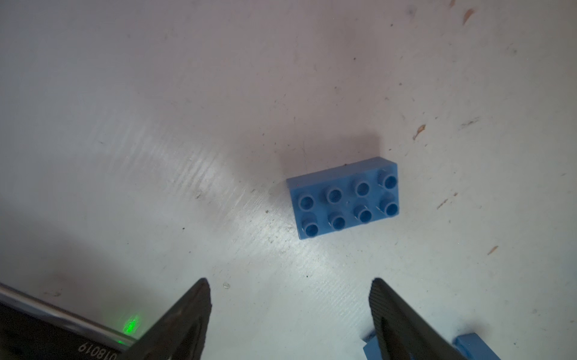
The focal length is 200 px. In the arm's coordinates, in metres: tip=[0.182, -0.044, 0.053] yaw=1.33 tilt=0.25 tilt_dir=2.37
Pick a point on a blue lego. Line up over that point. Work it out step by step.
Blue lego: pixel (345, 196)
Going straight down, the gripper lands at: (279, 236)
Error right in the image ≈ 0.037 m
Error up in the image ≈ 0.033 m
Image right, in the arm's axes = (cos(yaw), sin(yaw)) = (cos(1.33), sin(1.33)) = (0.238, 0.971)
Image up, in the arm's axes = (-sin(yaw), cos(yaw)) = (-0.971, 0.238)
Move = error right · image right + error up · image up = 0.037 · (0.238, 0.971) + 0.033 · (-0.971, 0.238) = (-0.023, 0.044) m
Goal = tip + move = (0.182, -0.044) + (-0.023, 0.044) = (0.159, 0.000) m
Distance to move = √((-0.023)² + 0.044²) = 0.050 m
Already lined up (within 0.02 m)? 0.050 ≥ 0.02, so no
